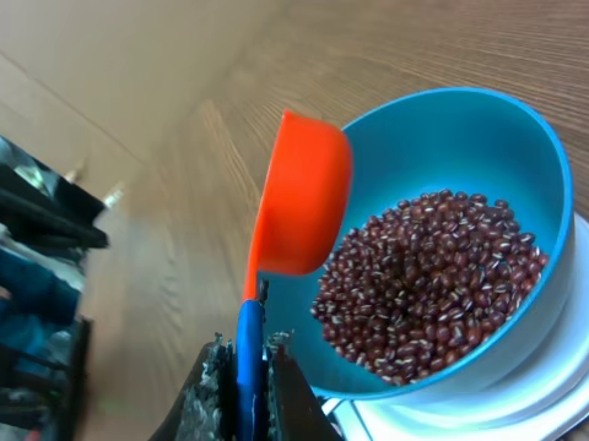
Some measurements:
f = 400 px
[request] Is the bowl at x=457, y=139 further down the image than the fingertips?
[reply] No.
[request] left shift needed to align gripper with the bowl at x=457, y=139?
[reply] No.
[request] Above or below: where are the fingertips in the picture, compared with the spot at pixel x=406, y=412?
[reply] Above.
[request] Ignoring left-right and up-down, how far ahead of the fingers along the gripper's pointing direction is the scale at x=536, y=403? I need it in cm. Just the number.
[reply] 4.9
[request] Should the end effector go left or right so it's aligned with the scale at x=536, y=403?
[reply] right
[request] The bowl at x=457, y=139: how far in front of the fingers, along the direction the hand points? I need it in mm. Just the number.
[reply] 148
